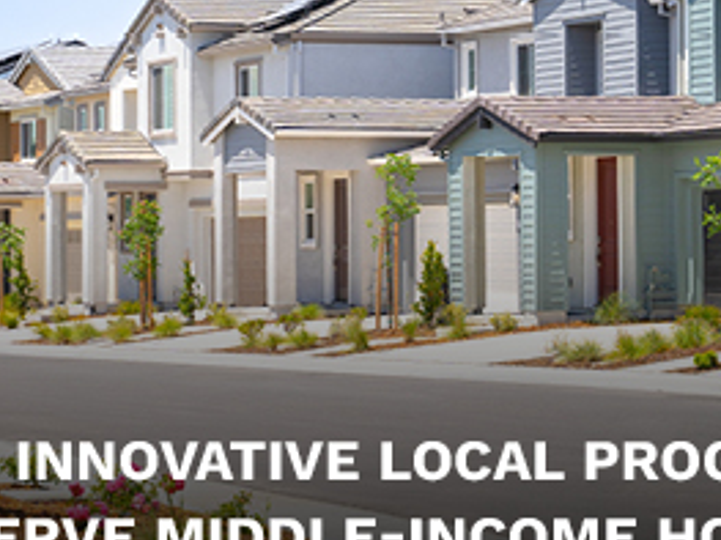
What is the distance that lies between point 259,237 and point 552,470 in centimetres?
2915

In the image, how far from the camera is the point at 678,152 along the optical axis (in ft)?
106

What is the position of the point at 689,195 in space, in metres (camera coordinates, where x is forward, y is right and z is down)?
(32.13, 5.41, -1.21)

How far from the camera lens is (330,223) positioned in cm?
4102

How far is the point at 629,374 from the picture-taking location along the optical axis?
75.9ft

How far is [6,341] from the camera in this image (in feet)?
119

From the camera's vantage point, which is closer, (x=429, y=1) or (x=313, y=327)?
(x=313, y=327)

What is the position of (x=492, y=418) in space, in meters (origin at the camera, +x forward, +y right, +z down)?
(17.61, 1.18, 1.32)

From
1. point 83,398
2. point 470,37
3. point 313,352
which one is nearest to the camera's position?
point 83,398

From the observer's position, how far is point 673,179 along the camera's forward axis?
32.4 metres

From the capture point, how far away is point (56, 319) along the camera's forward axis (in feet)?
126

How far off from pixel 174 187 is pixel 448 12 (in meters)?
7.76

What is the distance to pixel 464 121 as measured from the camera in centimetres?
3343

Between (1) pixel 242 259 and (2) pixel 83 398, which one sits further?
(1) pixel 242 259

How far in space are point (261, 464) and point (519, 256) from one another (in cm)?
1958

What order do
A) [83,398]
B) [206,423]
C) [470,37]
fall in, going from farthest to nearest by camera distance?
[470,37], [83,398], [206,423]

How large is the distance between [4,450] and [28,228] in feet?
125

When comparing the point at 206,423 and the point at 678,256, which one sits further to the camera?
the point at 678,256

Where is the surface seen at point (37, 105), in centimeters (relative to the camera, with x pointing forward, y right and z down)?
(5494, -898, -458)

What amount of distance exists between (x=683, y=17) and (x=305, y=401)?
15608mm

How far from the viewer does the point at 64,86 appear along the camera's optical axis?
173ft

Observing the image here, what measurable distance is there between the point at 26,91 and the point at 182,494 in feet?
150

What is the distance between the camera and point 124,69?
48142mm
